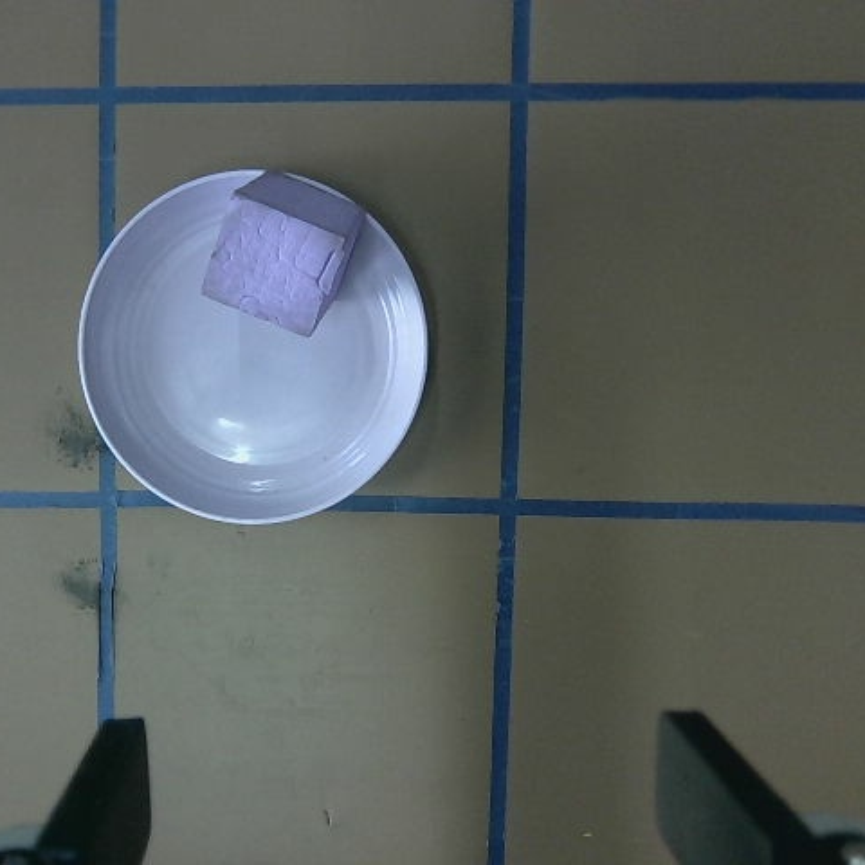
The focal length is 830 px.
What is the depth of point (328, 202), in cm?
45.1
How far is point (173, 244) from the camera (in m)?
0.482
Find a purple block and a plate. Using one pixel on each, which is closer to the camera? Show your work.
Purple block: pixel (287, 235), depth ≈ 42.9 cm
Plate: pixel (251, 422), depth ≈ 49.5 cm
Comparison: 42.9 < 49.5
Closer to the camera: purple block
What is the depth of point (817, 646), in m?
0.485
